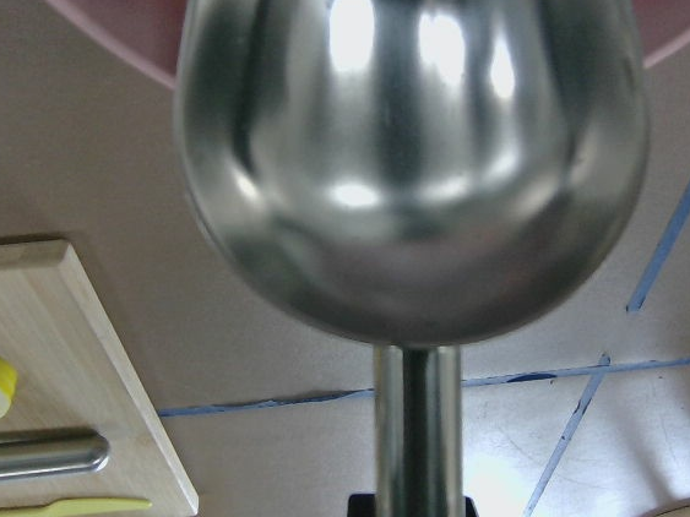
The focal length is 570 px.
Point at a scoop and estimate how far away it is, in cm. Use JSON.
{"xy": [411, 137], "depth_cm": 9.6}
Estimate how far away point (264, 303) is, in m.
0.34
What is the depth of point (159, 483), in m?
0.45
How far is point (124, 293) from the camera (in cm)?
32.2
